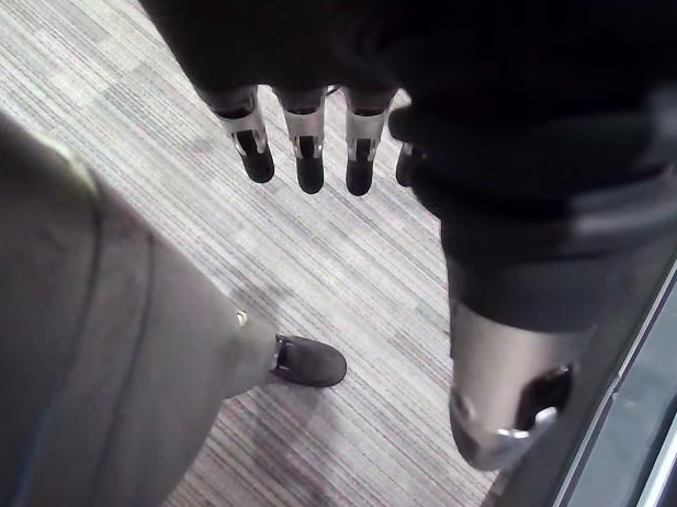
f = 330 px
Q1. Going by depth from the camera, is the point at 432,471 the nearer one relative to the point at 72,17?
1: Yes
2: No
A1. 1

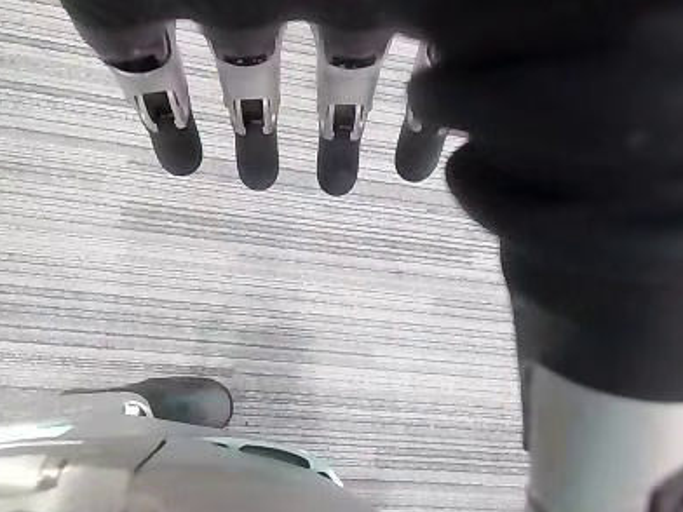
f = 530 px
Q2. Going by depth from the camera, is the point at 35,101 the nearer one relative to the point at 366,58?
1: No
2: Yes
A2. 1

